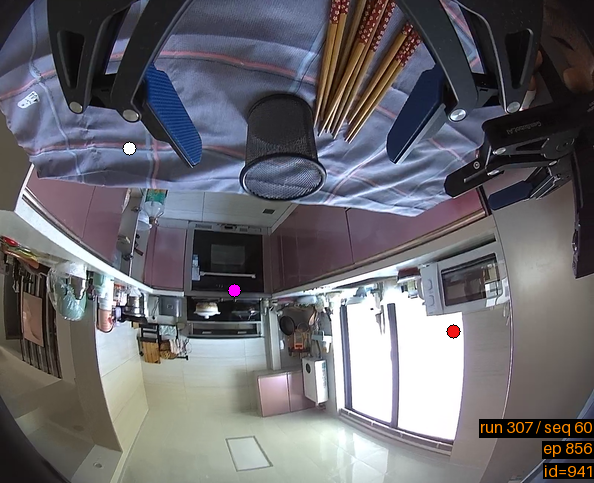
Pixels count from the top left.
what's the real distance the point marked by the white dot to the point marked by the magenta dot 2.08 m.
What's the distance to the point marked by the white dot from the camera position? 0.26 m.
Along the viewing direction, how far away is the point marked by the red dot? 1.08 m.
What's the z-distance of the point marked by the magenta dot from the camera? 2.16 m.
